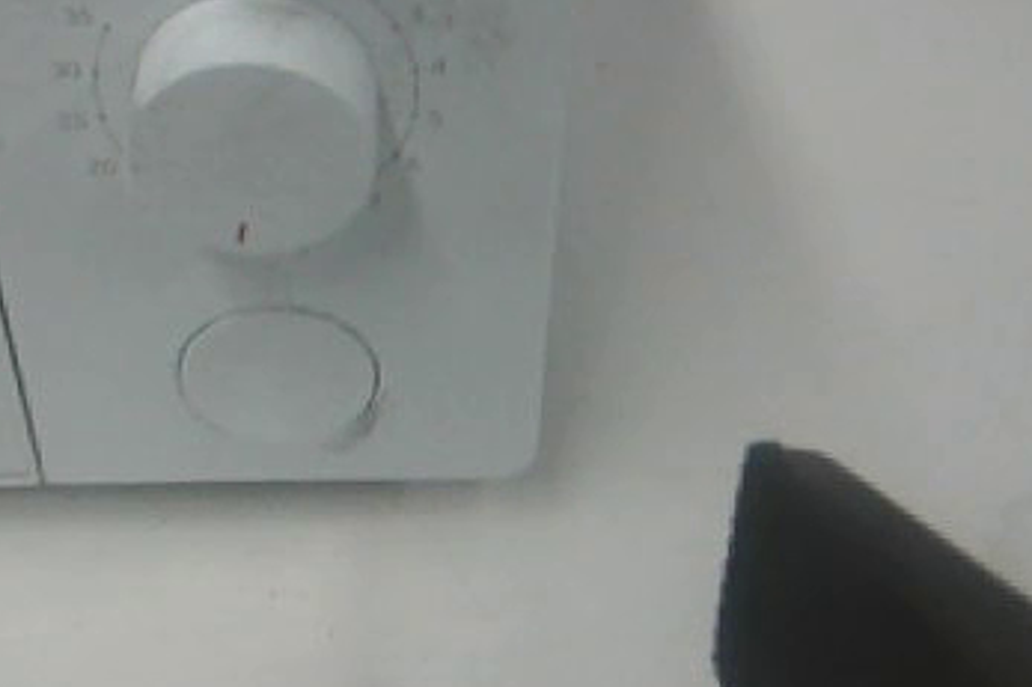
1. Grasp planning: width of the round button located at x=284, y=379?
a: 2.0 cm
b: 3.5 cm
b: 3.5 cm
